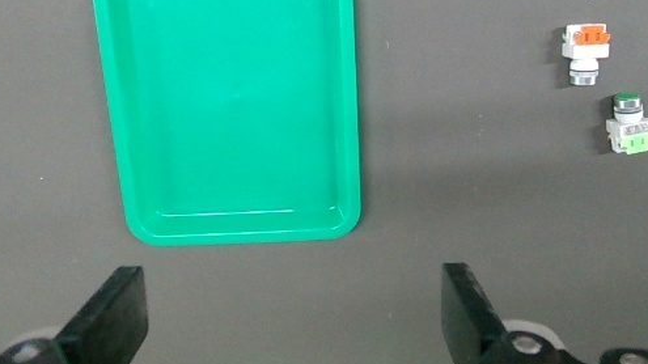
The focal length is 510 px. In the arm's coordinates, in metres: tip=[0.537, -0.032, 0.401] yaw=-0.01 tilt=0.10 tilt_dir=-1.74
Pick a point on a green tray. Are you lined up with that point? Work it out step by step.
Green tray: at (226, 88)
Spot straight below the gripper: (323, 93)
Gap right in the picture ≈ -0.108 m
Gap up in the picture ≈ 0.007 m
Picture right, in the arm's axes = (cos(yaw), sin(yaw)) = (cos(-0.01), sin(-0.01)) = (1.000, -0.010)
Picture up, in the arm's axes = (-sin(yaw), cos(yaw)) = (0.010, 1.000)
Move = gap right × picture right + gap up × picture up = -0.108 × (1.000, -0.010) + 0.007 × (0.010, 1.000) = (-0.108, 0.008) m
Target = tip + move = (0.537, -0.032) + (-0.108, 0.008) = (0.429, -0.024) m
Length of the move = √((-0.108)² + 0.008²) = 0.108 m
Lined up (within 0.02 m)? 0.108 ≥ 0.02, so no
